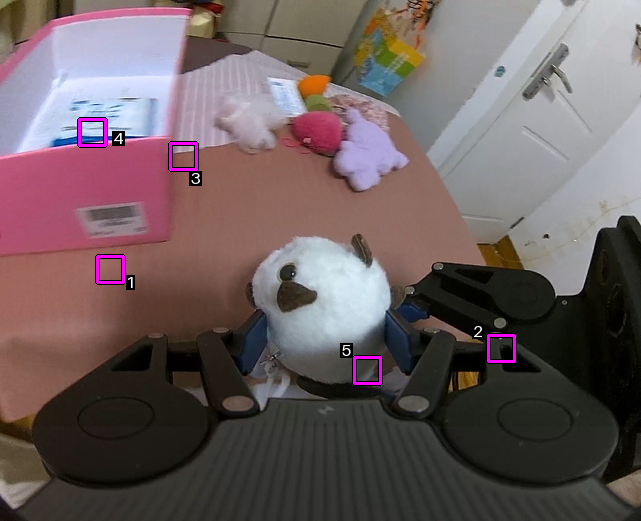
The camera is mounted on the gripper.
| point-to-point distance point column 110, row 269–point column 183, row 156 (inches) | 5.6 |
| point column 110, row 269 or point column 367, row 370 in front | point column 367, row 370 |
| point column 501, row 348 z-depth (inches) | 3.1 |
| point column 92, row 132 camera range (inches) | 8.6 |
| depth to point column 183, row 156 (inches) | 10.8 |
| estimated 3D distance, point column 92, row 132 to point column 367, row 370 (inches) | 12.6 |
